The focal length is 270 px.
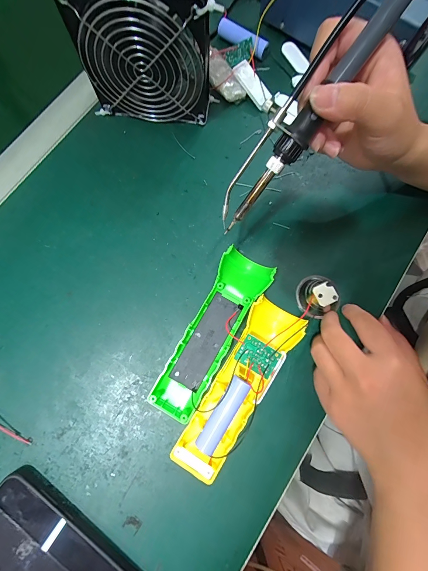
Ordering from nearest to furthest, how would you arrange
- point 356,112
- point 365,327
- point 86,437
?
point 356,112 < point 365,327 < point 86,437

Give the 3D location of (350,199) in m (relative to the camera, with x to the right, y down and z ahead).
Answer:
(0.153, -0.096, 0.308)

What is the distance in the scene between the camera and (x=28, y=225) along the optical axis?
294 millimetres

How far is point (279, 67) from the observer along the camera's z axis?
1.118ft

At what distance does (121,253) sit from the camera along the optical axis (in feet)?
0.955

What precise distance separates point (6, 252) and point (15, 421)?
166 mm

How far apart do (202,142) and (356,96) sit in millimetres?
184

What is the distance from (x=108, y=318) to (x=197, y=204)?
15.4 cm

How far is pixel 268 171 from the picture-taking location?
8.14 inches

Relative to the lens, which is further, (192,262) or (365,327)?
(192,262)

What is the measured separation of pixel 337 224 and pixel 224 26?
0.284 meters

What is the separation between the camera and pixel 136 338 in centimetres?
27.4

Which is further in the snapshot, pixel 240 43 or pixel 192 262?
pixel 240 43

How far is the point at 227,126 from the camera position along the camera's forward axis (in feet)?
1.054

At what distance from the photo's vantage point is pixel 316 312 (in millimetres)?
275

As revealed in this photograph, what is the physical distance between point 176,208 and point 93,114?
0.153m

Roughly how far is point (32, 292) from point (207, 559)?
291 mm

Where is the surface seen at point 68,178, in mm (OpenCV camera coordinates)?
(-161, -118, 304)

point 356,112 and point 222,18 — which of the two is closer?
point 356,112

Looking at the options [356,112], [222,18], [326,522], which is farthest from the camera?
[222,18]

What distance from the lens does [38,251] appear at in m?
0.288

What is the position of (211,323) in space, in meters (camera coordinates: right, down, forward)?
(-0.003, 0.037, 0.268)

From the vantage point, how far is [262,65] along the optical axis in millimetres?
338
